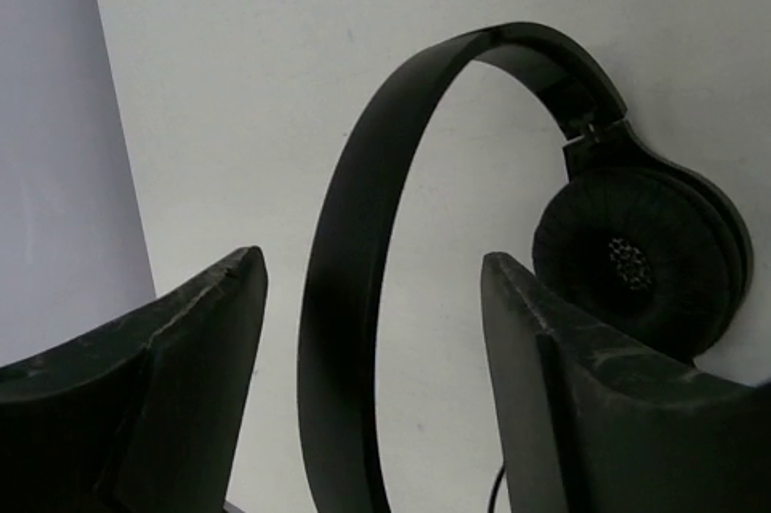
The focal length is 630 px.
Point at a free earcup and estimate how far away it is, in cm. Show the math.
Position in the image: (632, 244)
Opposite edges: (551, 202), (737, 302)
Size in pixels = sqrt((737 - 551)**2 + (302 - 202)**2) = 211 px
Actual size ~ 6.5 cm
Distance = focal length * actual size / size in pixels = 630 * 6.5 / 211 = 19.4 cm
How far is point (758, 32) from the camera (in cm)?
19.1
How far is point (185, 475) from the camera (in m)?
0.10
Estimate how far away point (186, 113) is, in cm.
46.3
